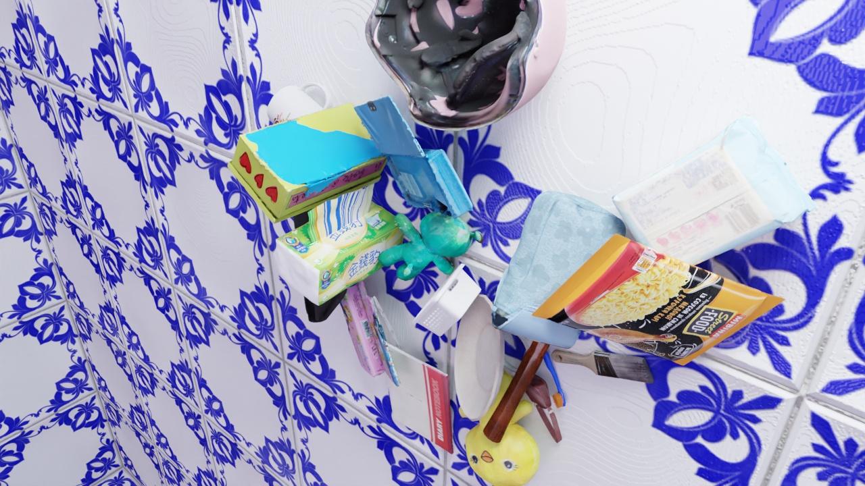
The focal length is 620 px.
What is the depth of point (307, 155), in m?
0.90
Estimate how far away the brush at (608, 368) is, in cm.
86.3
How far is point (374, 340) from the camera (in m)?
1.12
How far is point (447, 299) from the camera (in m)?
0.94
